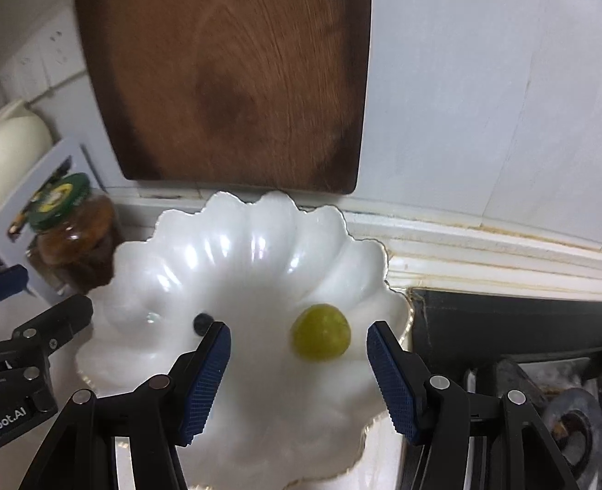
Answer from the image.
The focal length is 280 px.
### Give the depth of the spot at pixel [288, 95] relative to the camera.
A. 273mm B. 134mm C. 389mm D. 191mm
D. 191mm

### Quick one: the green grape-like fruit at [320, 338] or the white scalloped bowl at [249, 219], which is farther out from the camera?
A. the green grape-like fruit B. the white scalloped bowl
B. the white scalloped bowl

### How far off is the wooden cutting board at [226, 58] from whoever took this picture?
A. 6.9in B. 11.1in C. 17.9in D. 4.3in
A. 6.9in

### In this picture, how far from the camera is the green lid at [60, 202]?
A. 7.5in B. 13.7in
A. 7.5in

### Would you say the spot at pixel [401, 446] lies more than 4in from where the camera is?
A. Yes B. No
A. Yes

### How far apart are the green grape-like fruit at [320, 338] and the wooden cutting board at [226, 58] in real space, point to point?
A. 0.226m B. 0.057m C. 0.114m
A. 0.226m

